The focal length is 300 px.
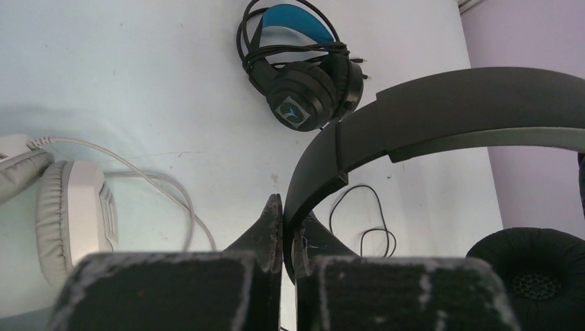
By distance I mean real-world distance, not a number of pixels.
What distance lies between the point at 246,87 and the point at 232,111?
0.046 meters

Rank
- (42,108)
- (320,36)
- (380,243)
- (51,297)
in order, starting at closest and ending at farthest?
1. (51,297)
2. (42,108)
3. (320,36)
4. (380,243)

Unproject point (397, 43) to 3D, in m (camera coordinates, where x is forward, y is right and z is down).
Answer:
(0.641, 0.222, -0.266)

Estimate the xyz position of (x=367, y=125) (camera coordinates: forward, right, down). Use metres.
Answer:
(0.083, 0.020, -0.011)

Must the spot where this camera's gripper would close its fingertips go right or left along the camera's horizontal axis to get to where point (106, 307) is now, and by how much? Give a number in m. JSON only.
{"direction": "left", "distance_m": 0.017}

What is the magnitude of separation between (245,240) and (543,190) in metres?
0.850

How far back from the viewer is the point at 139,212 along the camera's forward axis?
35.4 centimetres

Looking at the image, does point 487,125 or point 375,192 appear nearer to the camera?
point 487,125

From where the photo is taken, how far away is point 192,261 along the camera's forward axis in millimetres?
34

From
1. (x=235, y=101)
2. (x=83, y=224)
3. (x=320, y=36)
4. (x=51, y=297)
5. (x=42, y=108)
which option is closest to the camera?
(x=83, y=224)

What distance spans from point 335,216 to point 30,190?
1.292ft

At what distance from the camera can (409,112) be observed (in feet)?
0.252

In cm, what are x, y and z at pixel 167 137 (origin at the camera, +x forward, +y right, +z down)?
(38.4, -16.4, -3.7)

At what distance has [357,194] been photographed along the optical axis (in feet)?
1.707

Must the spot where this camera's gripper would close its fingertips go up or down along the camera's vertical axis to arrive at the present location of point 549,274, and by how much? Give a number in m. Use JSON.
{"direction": "down", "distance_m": 0.037}

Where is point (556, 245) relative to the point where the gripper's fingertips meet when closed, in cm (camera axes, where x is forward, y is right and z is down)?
(0.6, 14.1, 2.4)

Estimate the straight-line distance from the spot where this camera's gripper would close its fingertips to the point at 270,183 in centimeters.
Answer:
29.5

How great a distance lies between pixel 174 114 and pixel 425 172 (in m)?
0.494

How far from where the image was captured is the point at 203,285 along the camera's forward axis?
32 millimetres

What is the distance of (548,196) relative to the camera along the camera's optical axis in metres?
0.682

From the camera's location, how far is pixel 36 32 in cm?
33.3

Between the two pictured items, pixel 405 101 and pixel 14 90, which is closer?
pixel 405 101

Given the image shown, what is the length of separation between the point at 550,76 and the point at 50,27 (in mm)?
458

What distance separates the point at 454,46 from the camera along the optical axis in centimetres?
75.0

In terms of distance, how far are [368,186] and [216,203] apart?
0.902 feet

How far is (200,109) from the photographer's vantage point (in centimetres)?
40.9

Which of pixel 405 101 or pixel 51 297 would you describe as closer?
pixel 405 101
